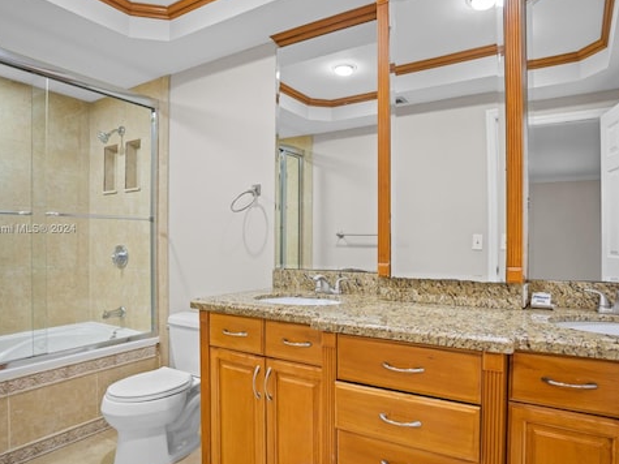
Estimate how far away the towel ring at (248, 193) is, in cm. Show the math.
Opposite edges: (229, 208), (261, 187)
Physical size ~ 23.6 cm
Size in pixels = sqrt((261 - 229)**2 + (208 - 187)**2) = 38 px
Focal length ~ 410 px
Distance from the camera = focal length * physical size / size in pixels = 410 * 23.6 / 38 = 254.6 cm
